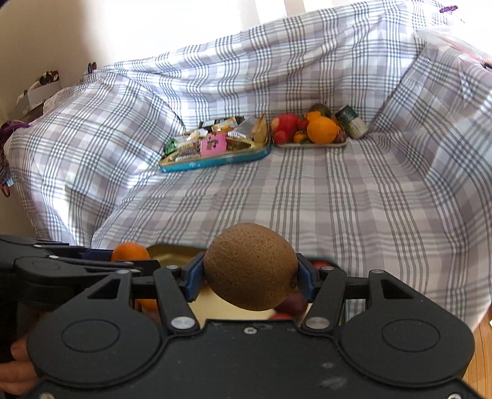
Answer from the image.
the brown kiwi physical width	5.0 cm
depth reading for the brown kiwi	10.7 cm
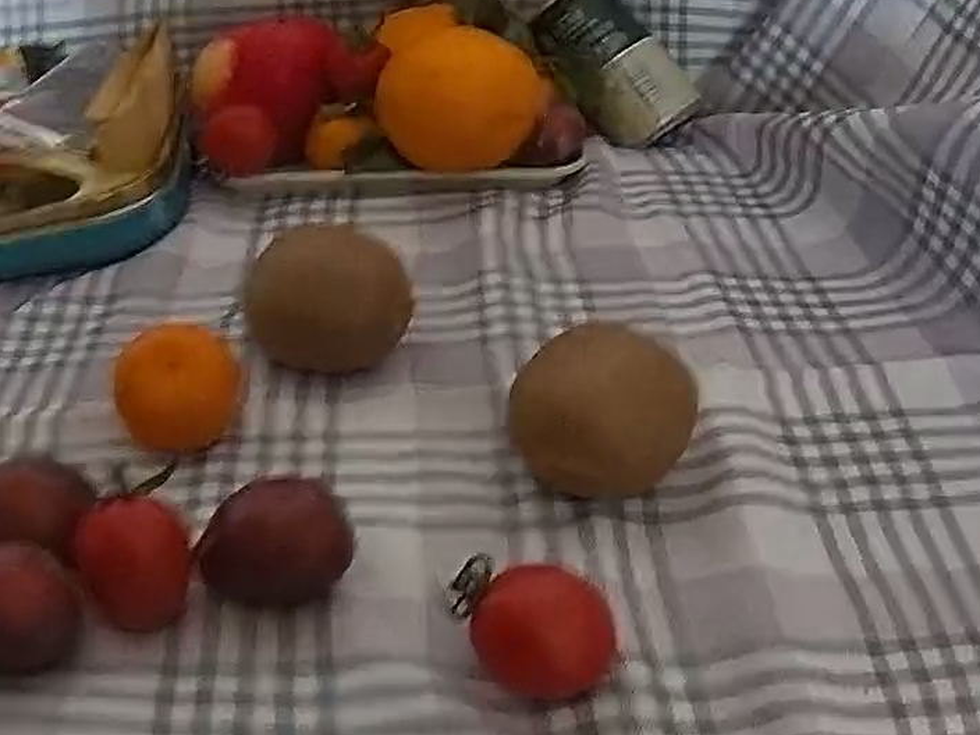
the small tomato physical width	3.7 cm
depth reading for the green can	51.1 cm
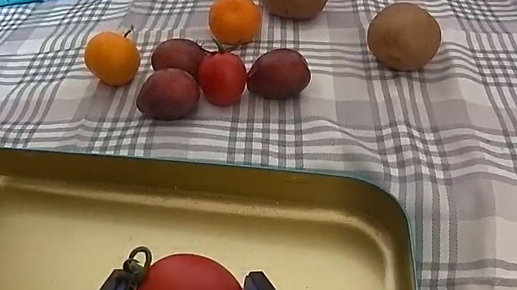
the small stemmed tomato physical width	3.4 cm
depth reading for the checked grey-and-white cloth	26.5 cm
